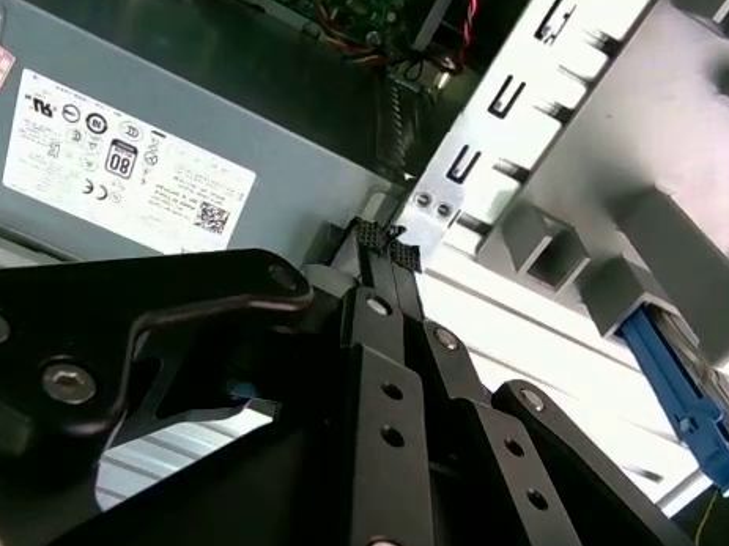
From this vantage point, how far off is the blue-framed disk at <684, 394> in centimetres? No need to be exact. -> 30 centimeters
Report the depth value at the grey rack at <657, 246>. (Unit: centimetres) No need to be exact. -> 34 centimeters
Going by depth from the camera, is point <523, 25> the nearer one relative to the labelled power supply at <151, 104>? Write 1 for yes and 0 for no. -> 1
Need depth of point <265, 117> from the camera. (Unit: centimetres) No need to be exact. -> 20 centimeters
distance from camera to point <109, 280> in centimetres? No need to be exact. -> 9 centimeters
